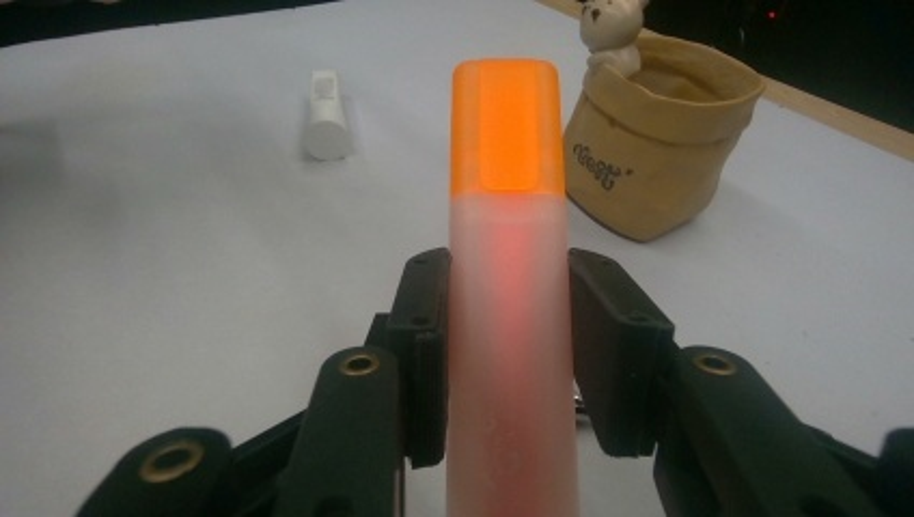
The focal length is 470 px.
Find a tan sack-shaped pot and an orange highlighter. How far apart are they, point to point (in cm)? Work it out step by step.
Tan sack-shaped pot: at (658, 123), depth ≈ 19.8 cm
Orange highlighter: at (511, 455), depth ≈ 8.1 cm
Gap across the image ≈ 11.9 cm
Depth gap = 19.8 − 8.1 = 11.7 cm
Straight-line distance = √(gap across the image² + depth gap²) = √(11.9² + 11.7²) = 16.7 cm
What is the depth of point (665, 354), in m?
0.070
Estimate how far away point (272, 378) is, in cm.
17.9
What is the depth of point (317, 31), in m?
0.446
